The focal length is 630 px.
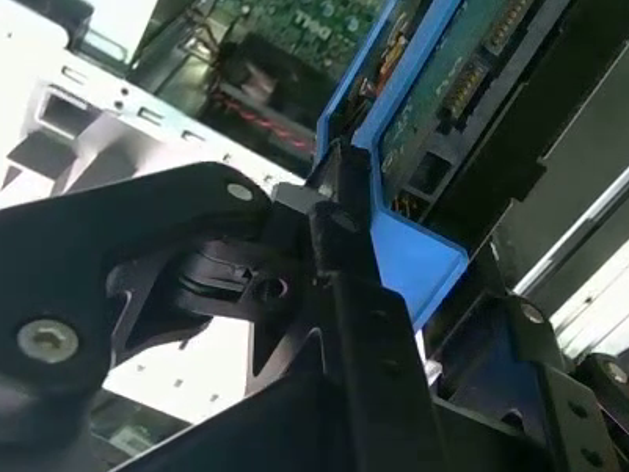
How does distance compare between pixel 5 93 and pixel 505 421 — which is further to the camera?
pixel 5 93

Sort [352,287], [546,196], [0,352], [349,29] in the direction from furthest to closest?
[349,29], [546,196], [352,287], [0,352]

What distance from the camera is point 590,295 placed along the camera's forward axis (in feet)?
1.80

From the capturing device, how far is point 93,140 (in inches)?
19.59

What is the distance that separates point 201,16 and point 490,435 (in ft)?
1.21

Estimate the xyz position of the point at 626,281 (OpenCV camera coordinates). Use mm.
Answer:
(280, 41, 536)

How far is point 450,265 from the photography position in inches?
4.92

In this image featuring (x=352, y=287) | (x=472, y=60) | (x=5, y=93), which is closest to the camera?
(x=352, y=287)

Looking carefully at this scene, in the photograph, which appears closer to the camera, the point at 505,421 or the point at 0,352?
the point at 0,352

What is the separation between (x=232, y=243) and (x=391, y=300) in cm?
2.8

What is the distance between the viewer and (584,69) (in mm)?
116

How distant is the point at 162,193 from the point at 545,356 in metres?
0.07

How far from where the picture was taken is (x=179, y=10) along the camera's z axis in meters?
0.36

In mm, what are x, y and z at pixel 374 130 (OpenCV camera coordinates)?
(15, -27, 158)

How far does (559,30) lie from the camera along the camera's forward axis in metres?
0.12

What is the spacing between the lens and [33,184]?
501 millimetres

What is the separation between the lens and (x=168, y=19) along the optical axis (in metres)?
0.34

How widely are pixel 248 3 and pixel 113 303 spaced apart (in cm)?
36.5

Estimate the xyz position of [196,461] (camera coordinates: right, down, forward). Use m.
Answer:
(-0.012, 0.024, 0.066)

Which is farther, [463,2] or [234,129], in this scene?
[234,129]

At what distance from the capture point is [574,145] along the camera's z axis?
383 millimetres

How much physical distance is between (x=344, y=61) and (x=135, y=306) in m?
0.37
